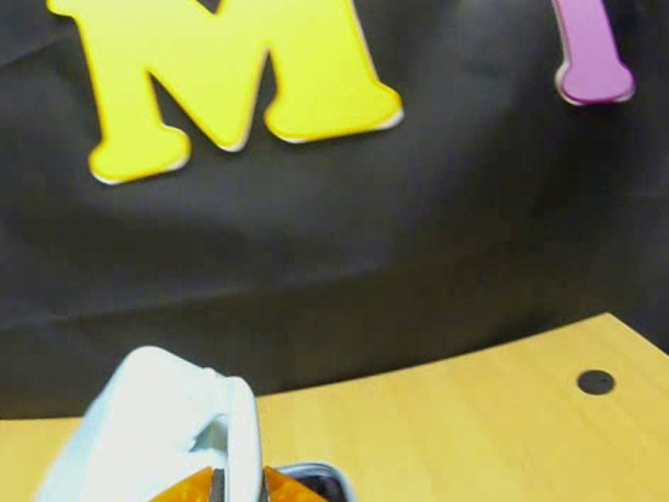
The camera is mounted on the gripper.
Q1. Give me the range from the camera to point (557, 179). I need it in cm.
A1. Approximately 49.9 cm

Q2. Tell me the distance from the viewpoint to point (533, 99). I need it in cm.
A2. Approximately 46.6 cm

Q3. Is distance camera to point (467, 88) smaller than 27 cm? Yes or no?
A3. No

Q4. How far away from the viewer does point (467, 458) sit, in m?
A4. Approximately 0.413 m

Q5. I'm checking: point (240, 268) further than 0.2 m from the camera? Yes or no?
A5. Yes

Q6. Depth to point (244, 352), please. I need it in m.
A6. Approximately 0.517 m

